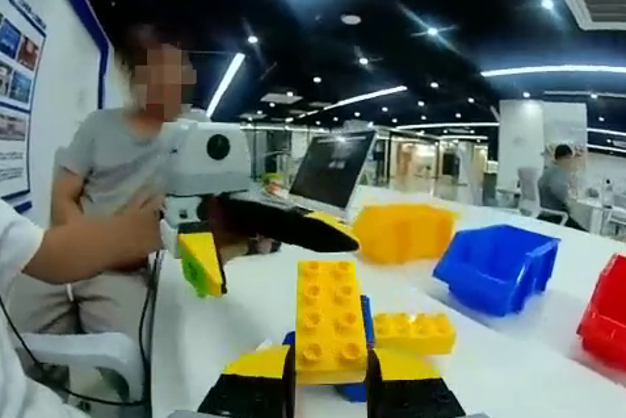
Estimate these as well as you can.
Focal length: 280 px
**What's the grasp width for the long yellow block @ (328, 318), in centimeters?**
roughly 3.0 cm

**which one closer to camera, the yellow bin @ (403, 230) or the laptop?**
the yellow bin

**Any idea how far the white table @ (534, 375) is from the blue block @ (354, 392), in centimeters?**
roughly 16.2 cm

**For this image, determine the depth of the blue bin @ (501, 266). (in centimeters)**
roughly 36.9 cm

